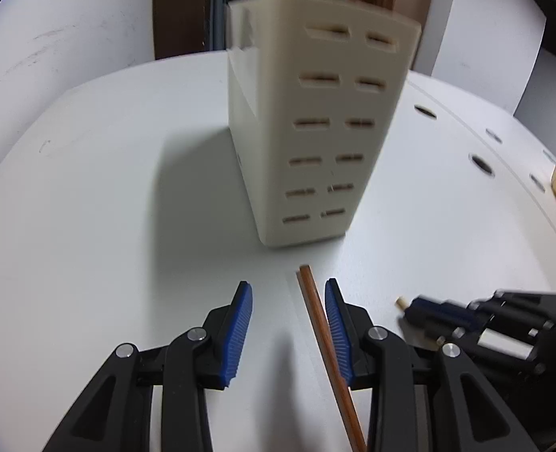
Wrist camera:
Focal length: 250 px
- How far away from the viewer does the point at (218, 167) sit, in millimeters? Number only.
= 251
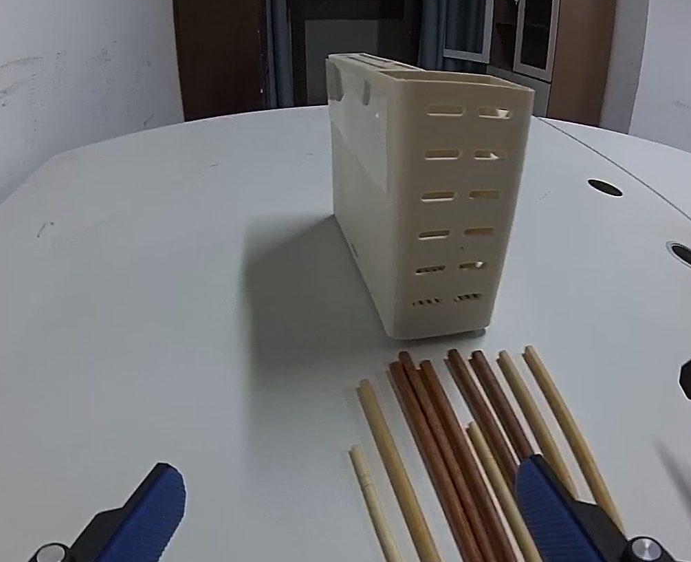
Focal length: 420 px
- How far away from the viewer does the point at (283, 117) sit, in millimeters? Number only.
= 758
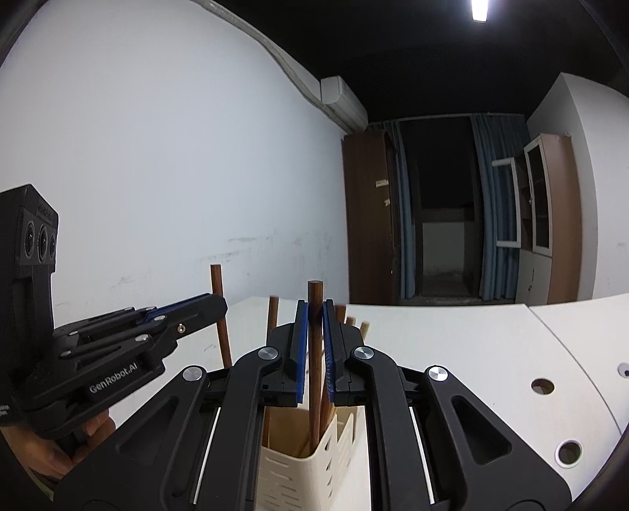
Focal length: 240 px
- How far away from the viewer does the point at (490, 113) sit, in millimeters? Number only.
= 2168
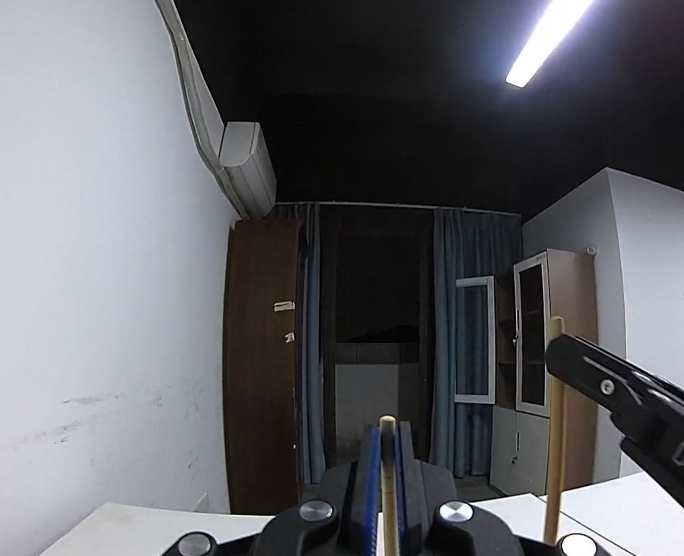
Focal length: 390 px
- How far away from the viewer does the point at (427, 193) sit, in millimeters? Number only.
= 3339
